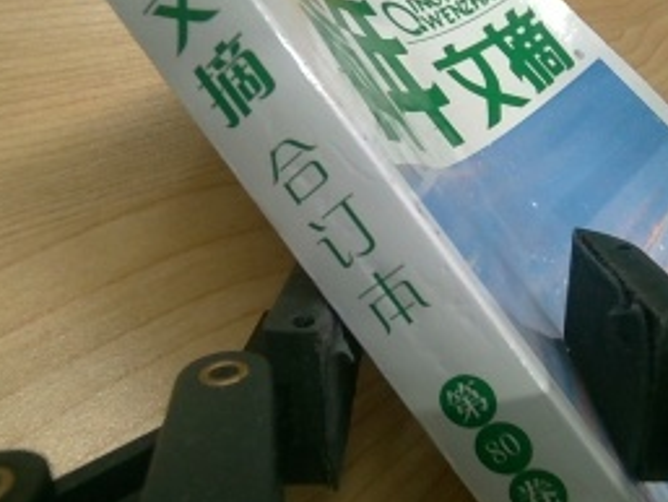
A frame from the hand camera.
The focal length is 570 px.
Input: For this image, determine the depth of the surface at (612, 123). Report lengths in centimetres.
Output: I'd say 17.9 centimetres.
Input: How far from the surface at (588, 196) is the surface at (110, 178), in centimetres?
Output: ~12.8 centimetres
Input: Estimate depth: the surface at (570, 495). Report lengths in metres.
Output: Roughly 0.070 metres from the viewpoint.
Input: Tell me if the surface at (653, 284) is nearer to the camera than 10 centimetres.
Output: Yes
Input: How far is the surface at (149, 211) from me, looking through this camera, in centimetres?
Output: The depth is 13.1 centimetres.
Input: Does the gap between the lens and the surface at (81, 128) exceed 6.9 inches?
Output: No
